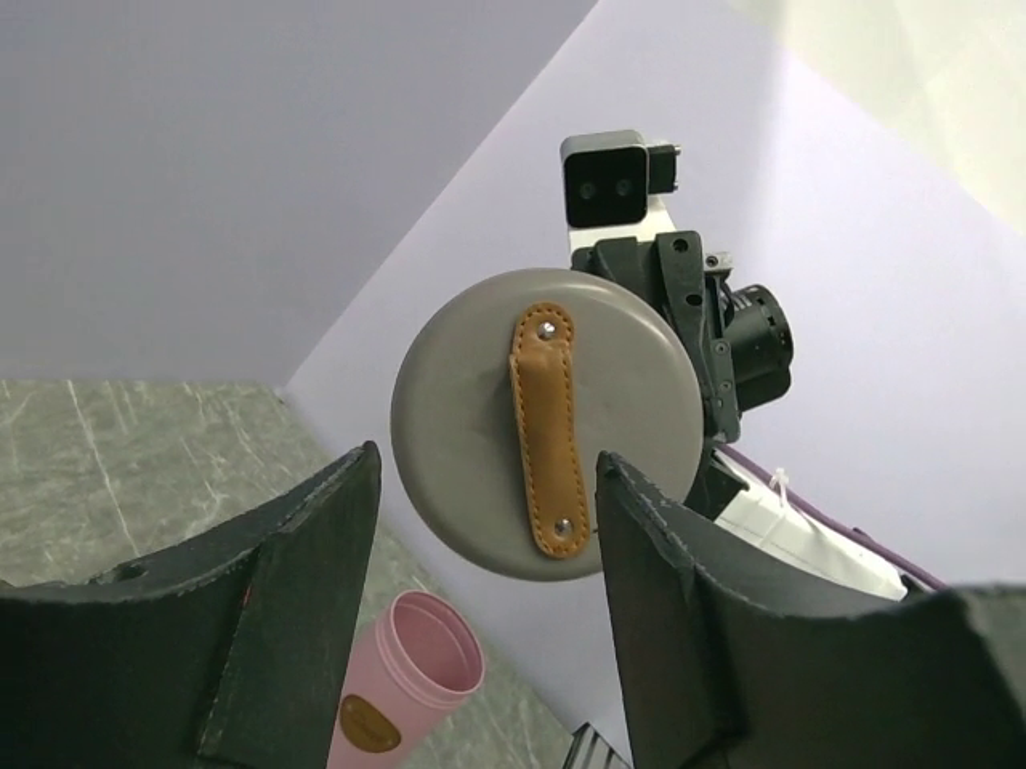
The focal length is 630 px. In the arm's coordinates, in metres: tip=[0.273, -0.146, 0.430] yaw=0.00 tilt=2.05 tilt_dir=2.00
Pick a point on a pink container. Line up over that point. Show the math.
Pink container: at (414, 668)
Where the gripper would land: below the picture
Gap right in the picture: about 0.122 m
Gap up in the picture: about 0.284 m
Picture right, in the arm's axes = (cos(yaw), sin(yaw)) = (cos(0.00), sin(0.00)) = (1.000, 0.000)
Picture up, in the arm's axes = (-sin(yaw), cos(yaw)) = (0.000, 1.000)
Move = gap right * picture right + gap up * picture up = 0.122 * (1.000, 0.000) + 0.284 * (0.000, 1.000) = (0.122, 0.284) m
Target = tip + move = (0.273, -0.146) + (0.122, 0.284) = (0.395, 0.138) m
Distance to move = sqrt(0.122^2 + 0.284^2) = 0.309 m
Lined up before moving (within 0.02 m)? 0.309 >= 0.02, so no
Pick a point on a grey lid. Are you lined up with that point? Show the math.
Grey lid: at (635, 385)
Where the gripper would land: below the picture
Gap right in the picture: about 0.033 m
Gap up in the picture: about 0.060 m
Picture right, in the arm's axes = (cos(yaw), sin(yaw)) = (cos(0.00), sin(0.00)) = (1.000, 0.000)
Picture up, in the arm's axes = (-sin(yaw), cos(yaw)) = (0.000, 1.000)
Move = gap right * picture right + gap up * picture up = 0.033 * (1.000, 0.000) + 0.060 * (0.000, 1.000) = (0.033, 0.060) m
Target = tip + move = (0.273, -0.146) + (0.033, 0.060) = (0.306, -0.086) m
Distance to move = sqrt(0.033^2 + 0.060^2) = 0.068 m
Lined up (within 0.02 m)? 0.068 >= 0.02, so no
